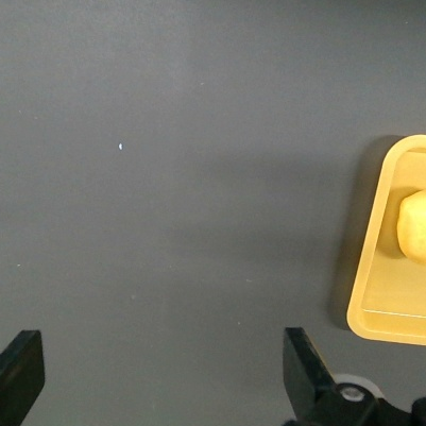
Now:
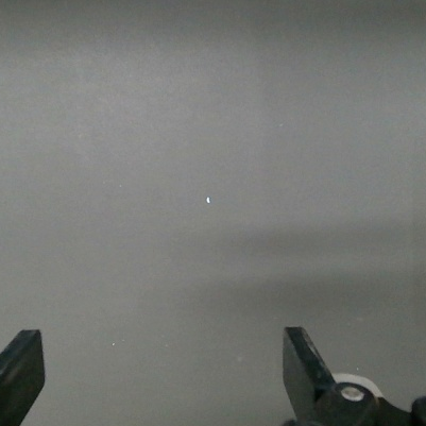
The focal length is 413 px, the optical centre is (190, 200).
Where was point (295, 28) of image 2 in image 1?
out of view
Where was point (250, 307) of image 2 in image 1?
[148, 253]
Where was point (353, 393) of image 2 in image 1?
on the gripper
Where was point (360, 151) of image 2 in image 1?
[277, 124]
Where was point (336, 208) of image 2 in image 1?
[243, 176]
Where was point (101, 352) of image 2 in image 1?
[6, 270]
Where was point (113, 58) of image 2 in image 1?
out of view
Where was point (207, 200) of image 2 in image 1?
[119, 146]
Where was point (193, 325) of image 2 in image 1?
[94, 260]
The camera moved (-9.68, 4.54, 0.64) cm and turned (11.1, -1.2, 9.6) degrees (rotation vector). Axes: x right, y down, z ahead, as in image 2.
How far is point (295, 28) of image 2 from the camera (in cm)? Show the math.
In image 1: out of view, so can't triangulate
Depth ~ 46.7 cm
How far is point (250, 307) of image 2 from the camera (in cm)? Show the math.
In image 1: (148, 253)
Lens distortion: small
Corrected for the turn = (148, 253) rotated by (-11.1, 1.2, -9.6) degrees = (172, 343)
Disparity in x = 172 - 250 = -78 px
Pixels from centre = 172 - 190 = -18 px
Depth = (focal length * move right - pixels from centre * move ahead) / disparity = (413 * (-9.68) - (-18) * 0.64) / (-78) = (-3997.84 - (-11.52)) / (-78) = -3986.32 / (-78) = 51.1 cm
